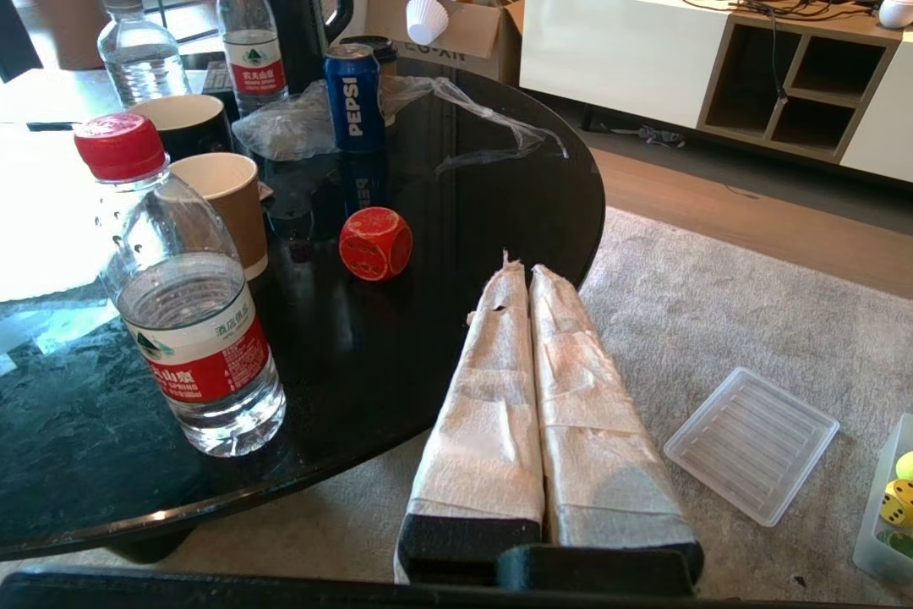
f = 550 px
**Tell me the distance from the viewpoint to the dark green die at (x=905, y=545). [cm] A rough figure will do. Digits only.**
74

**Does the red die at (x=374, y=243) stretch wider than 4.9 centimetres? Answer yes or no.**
Yes.

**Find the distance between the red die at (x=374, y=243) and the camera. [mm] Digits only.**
457

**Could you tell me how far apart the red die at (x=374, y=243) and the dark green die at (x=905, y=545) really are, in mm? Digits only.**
824

